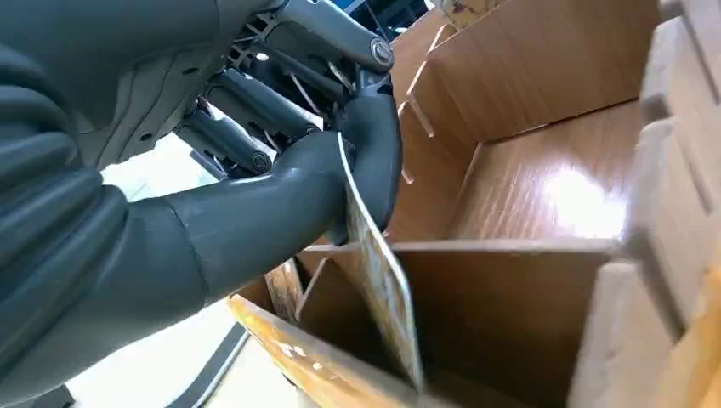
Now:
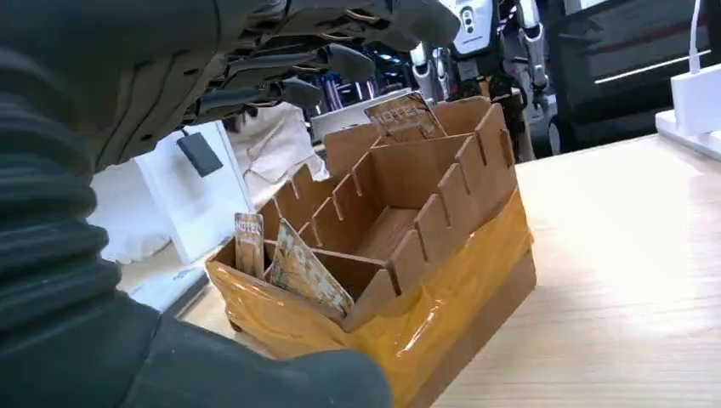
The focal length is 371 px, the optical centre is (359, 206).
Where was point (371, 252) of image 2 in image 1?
[479, 234]
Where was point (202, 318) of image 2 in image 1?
[250, 373]
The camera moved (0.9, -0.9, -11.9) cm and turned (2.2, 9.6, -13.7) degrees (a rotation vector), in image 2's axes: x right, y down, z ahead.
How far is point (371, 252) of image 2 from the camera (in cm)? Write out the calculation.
Match in image 1: (479, 234)
Lens distortion: small
Corrected for the turn = (479, 234) rotated by (-2.2, -9.6, 13.7) degrees = (403, 267)
Shift in x = 403 - 371 = 32 px
Pixels from centre = 403 - 359 = 44 px
Depth = (focal length · move right - pixels from centre · move ahead) / shift = (371 · 0.9 - 44 · (-11.9)) / 32 = (333.9 - (-523.6)) / 32 = 857.5 / 32 = 26.8 cm
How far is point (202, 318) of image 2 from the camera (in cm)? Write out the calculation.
Match in image 1: (250, 373)
Lens distortion: small
Corrected for the turn = (250, 373) rotated by (-2.2, -9.6, 13.7) degrees = (133, 363)
Shift in x = 133 - 202 = -69 px
Pixels from centre = 133 - 359 = -226 px
Depth = (focal length · move right - pixels from centre · move ahead) / shift = (371 · 0.9 - (-226) · (-11.9)) / (-69) = (333.9 - 2689.4) / (-69) = -2355.5 / (-69) = 34.1 cm
